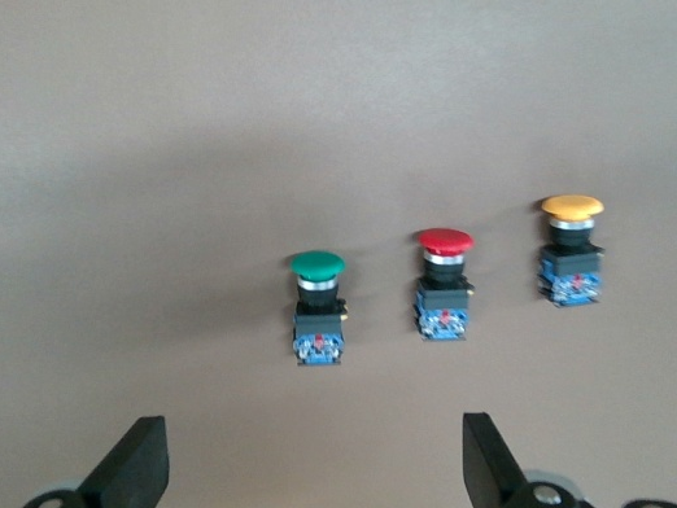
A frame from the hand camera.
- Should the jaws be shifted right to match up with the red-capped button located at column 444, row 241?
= yes
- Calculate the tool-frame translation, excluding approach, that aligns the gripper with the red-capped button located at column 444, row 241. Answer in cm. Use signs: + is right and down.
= [8.0, -3.7]
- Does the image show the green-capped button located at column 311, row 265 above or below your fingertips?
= above
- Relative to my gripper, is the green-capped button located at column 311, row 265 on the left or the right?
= left
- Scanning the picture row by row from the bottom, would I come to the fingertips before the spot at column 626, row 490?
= no
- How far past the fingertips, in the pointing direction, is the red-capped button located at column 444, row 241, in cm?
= 19.1
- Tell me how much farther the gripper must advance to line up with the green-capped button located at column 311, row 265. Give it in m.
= 0.188
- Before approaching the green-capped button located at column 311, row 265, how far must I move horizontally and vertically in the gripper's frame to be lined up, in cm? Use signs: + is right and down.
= [-1.2, -2.1]
